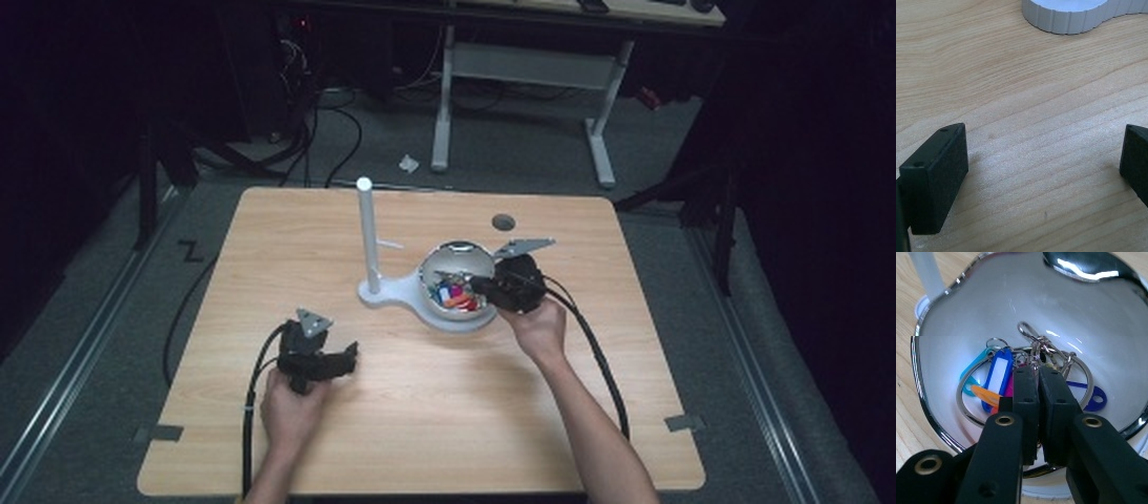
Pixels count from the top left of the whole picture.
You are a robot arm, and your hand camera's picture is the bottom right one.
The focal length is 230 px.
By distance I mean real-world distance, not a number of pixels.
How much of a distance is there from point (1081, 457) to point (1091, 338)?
0.104 m

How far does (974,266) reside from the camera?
13.5 centimetres

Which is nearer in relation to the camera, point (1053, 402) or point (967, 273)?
point (1053, 402)

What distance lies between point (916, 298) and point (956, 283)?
16.2 centimetres

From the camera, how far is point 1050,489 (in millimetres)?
145

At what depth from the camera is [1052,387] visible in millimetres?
89

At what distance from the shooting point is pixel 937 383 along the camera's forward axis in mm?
139

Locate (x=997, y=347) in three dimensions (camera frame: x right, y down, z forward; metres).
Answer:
(-0.019, -0.024, 0.177)

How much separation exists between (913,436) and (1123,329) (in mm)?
172

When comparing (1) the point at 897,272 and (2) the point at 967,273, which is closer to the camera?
(2) the point at 967,273

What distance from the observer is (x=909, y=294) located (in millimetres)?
276

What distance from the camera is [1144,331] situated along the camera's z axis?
0.360ft

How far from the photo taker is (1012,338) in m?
0.175

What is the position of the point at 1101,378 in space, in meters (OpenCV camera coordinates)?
(0.055, 0.000, 0.159)

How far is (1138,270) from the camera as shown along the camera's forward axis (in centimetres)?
27.9

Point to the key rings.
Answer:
(1034, 354)

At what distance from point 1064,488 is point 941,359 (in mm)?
113

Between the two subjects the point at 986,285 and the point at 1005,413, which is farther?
the point at 986,285
